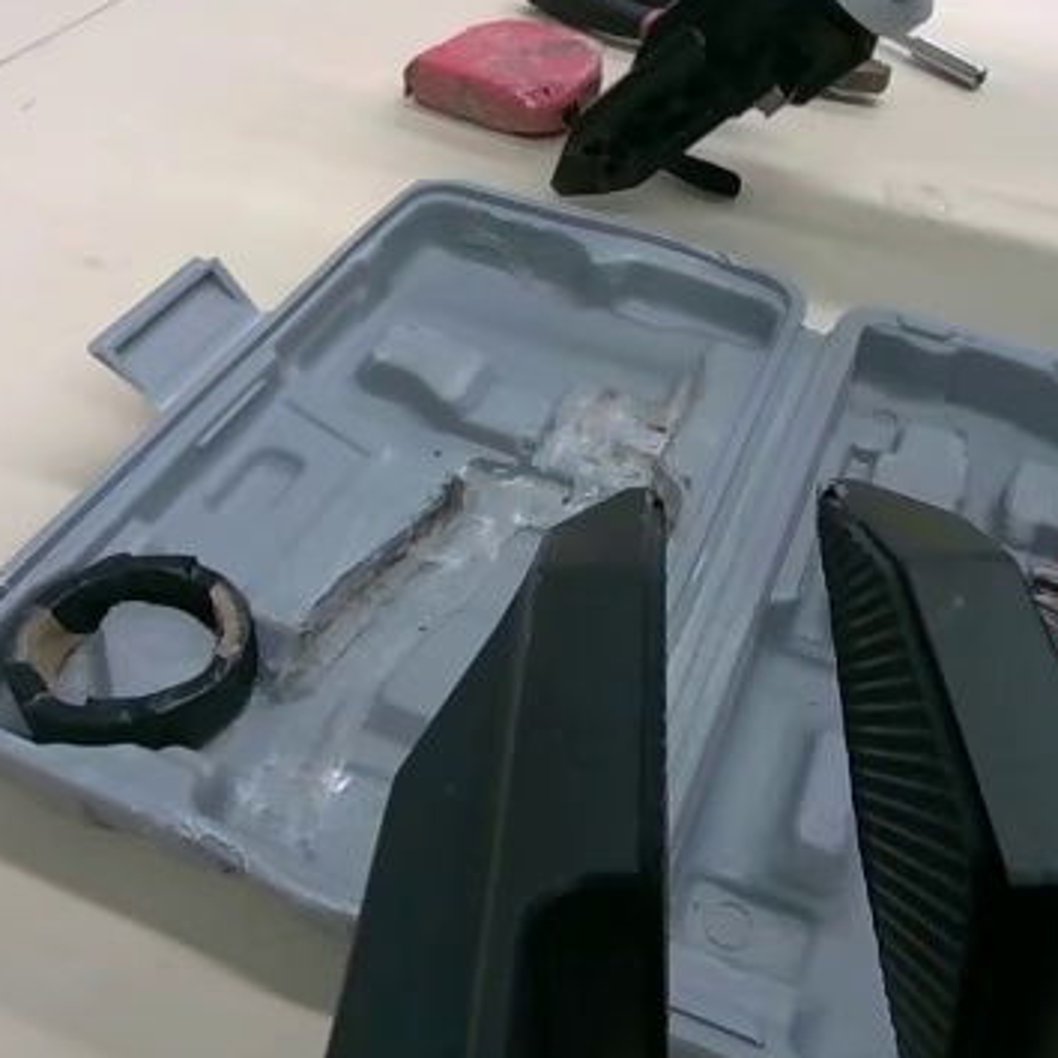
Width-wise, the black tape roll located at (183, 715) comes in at 4.3 cm.
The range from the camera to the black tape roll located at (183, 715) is 20.6 cm.
